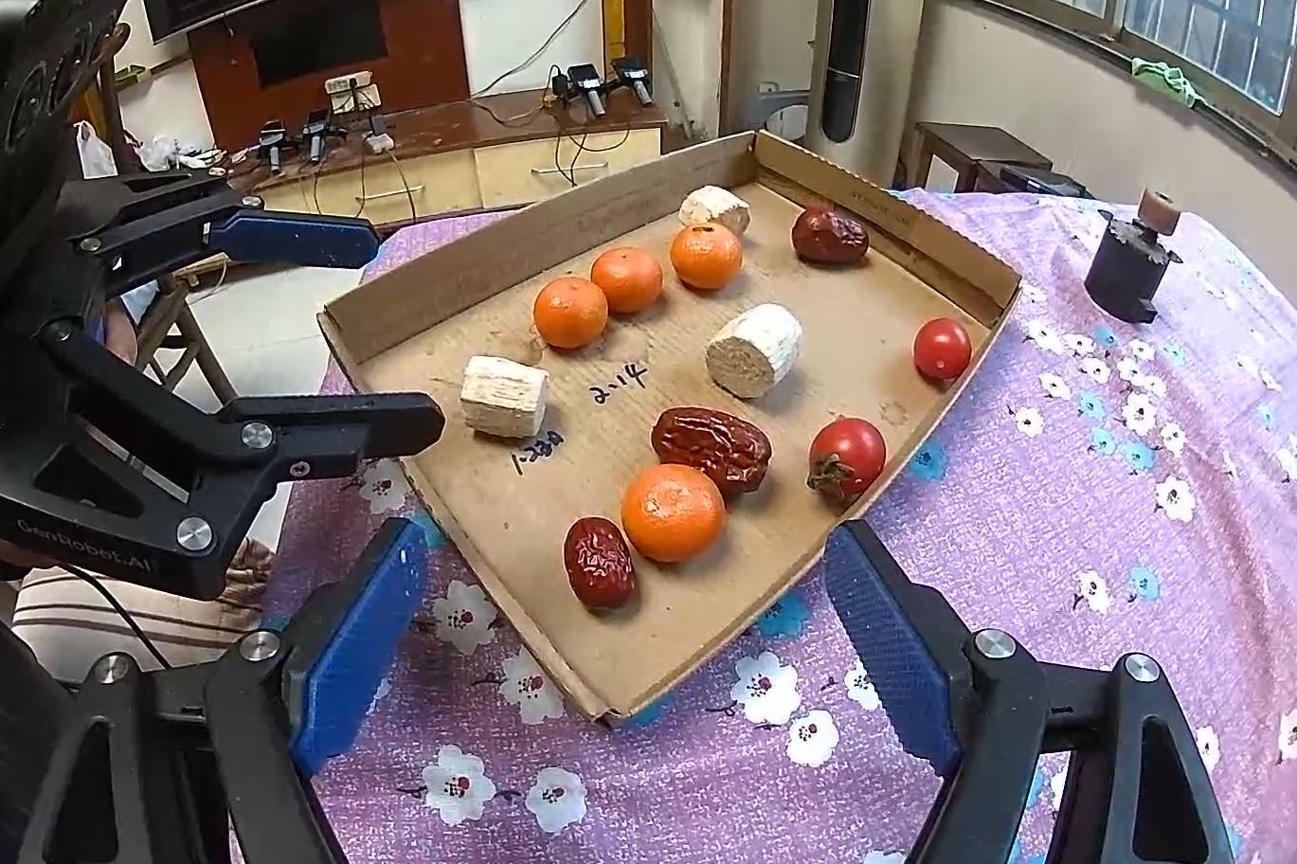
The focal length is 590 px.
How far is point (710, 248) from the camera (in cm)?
27.9
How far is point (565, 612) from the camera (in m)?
0.18
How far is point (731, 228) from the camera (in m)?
0.32
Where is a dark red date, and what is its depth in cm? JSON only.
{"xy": [726, 448], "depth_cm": 20.1}
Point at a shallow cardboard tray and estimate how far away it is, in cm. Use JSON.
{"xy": [409, 328], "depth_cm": 26.9}
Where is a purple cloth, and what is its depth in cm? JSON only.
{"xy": [473, 807], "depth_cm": 13.1}
